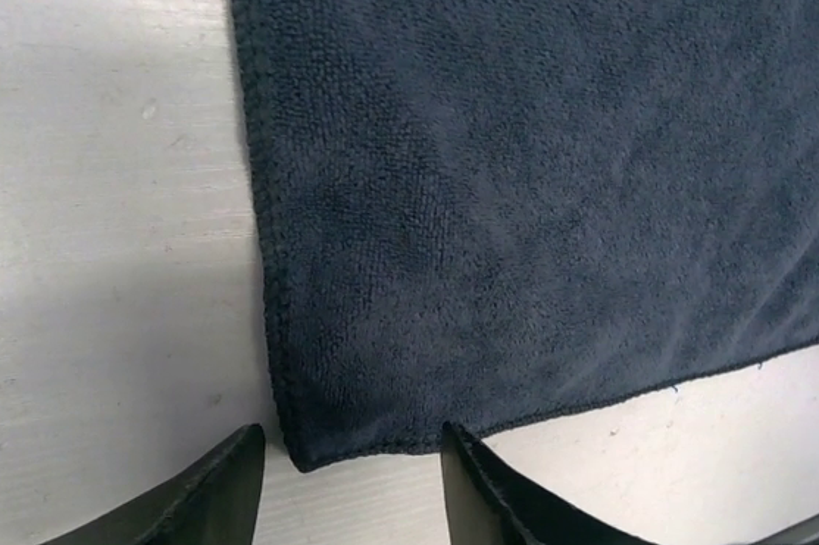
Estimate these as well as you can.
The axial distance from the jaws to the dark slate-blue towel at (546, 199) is 2.0 in.
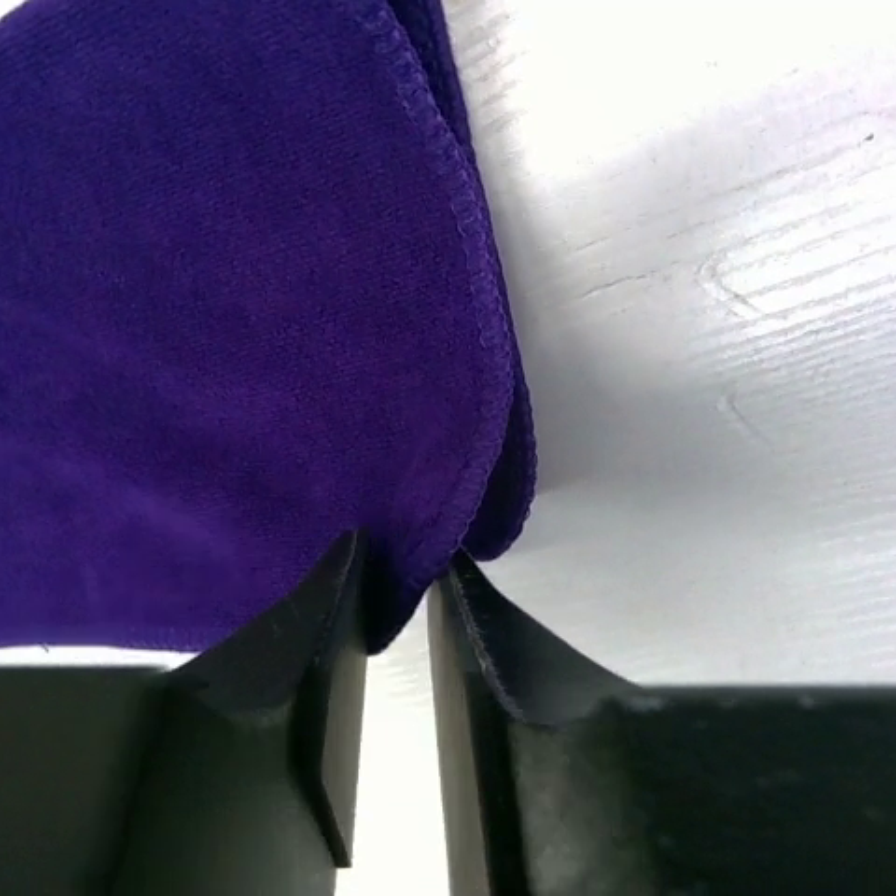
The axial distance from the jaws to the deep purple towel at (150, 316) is 1.8 in.
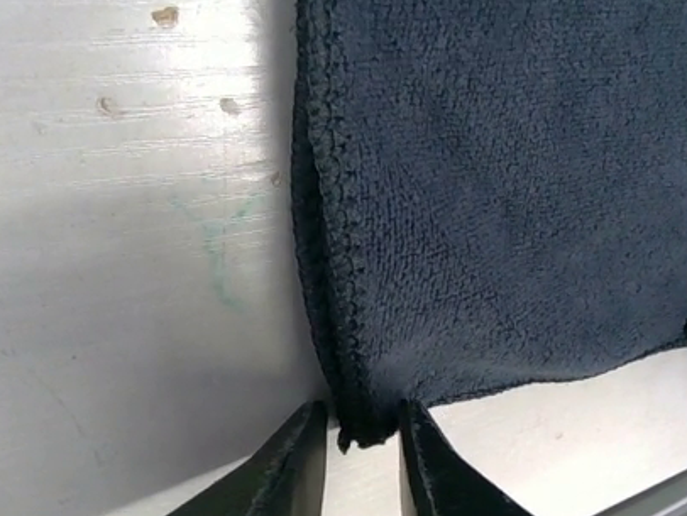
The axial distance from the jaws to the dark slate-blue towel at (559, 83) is 1.5 in.
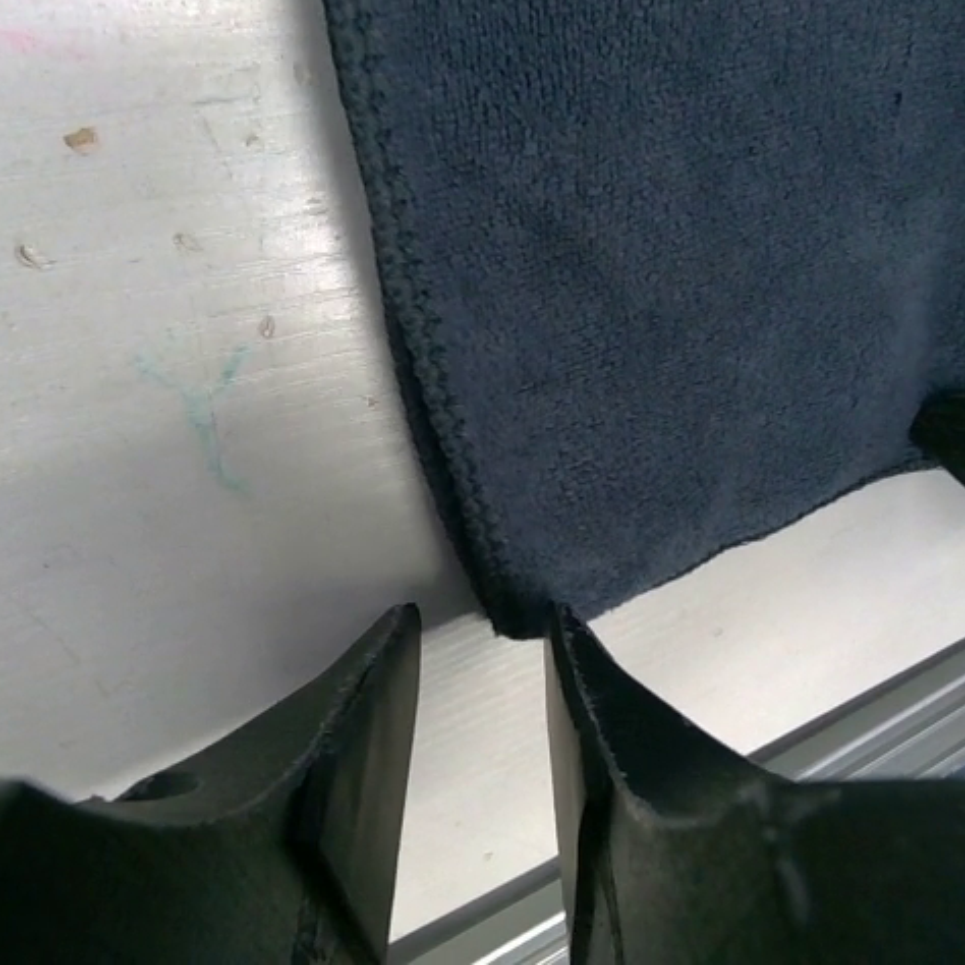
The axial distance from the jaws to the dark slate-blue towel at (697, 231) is 1.7 in.
